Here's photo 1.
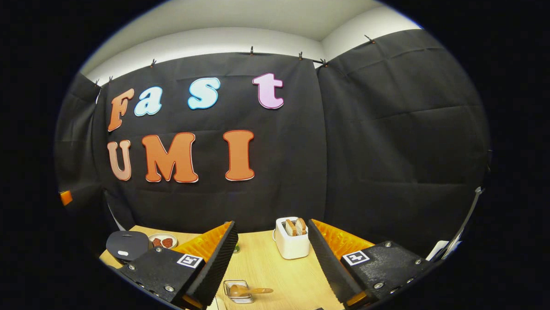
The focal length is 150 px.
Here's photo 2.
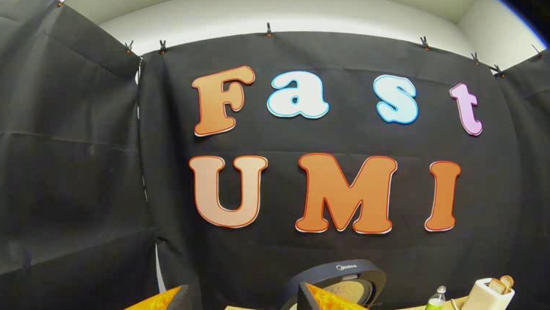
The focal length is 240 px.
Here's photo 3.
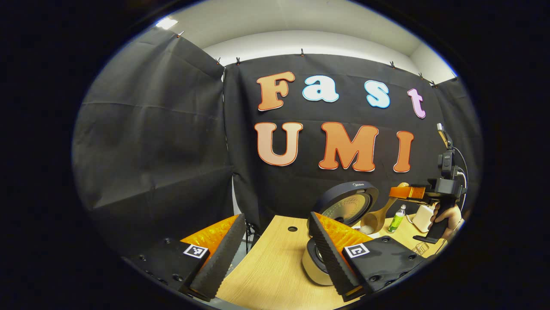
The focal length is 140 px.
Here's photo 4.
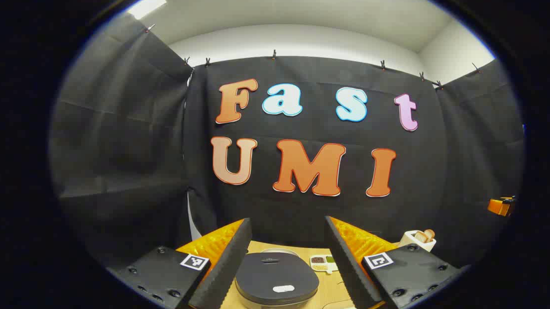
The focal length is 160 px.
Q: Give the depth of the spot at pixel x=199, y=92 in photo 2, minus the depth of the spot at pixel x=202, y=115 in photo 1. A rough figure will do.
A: 10 in.
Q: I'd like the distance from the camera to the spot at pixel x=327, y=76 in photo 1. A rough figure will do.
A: 37 in.
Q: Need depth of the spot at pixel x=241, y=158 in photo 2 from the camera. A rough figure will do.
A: 36 in.
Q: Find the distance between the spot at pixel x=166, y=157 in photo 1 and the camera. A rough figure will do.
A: 28 in.
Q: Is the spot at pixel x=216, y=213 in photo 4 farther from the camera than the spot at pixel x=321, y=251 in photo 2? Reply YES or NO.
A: YES.
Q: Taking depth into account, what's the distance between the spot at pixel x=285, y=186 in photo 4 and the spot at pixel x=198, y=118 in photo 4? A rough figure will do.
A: 32 in.
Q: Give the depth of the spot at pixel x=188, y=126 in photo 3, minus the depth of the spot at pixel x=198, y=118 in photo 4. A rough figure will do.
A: -14 in.
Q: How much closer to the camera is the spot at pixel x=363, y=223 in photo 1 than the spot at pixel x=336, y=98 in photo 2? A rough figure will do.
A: 10 in.
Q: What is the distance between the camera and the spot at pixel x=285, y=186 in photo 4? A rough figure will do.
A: 33 in.
